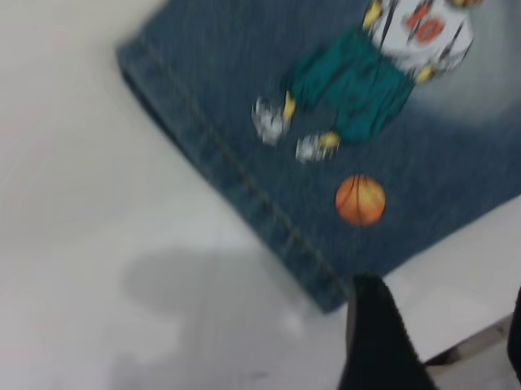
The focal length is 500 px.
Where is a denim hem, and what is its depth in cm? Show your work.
Position in the image: (156, 85)
Edges: (125, 45), (336, 309)
Size in the image = sqrt((336 - 125)^2 + (309 - 45)^2) = 338 px
True size: about 17.5 cm
Distance = focal length * true size / size in the image = 500 * 17.5 / 338 = 25.9 cm
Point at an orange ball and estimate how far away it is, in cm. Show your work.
Position in the image: (361, 197)
Edges: (337, 192), (384, 208)
Size in the image = sqrt((384 - 337)^2 + (208 - 192)^2) = 50 px
True size: about 2.8 cm
Distance = focal length * true size / size in the image = 500 * 2.8 / 50 = 28.0 cm
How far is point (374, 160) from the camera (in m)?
0.283
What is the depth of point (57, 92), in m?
0.267
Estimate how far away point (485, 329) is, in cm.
28.9
